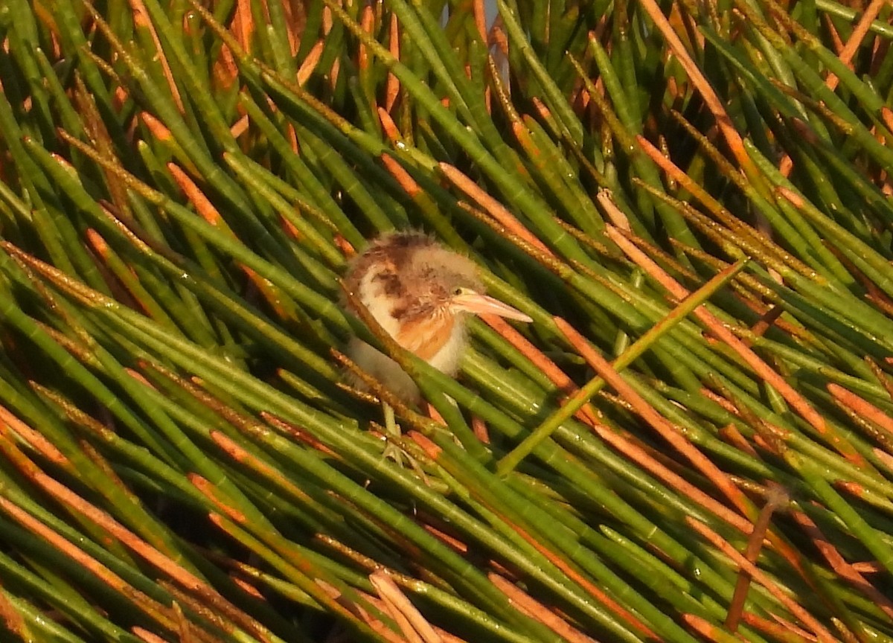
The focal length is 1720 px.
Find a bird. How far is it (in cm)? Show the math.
Pixel: (416, 305)
Endpoints: (409, 402), (421, 232)
Apparent span = sqrt((421 - 409)^2 + (402 - 232)^2) = 170 px
Real span ≈ 10.0 cm
Depth = focal length * real span / apparent span = 1720 * 10.0 / 170 = 101.2 cm
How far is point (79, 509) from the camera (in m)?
0.884
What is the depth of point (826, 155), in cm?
104.5
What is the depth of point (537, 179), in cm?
107.3
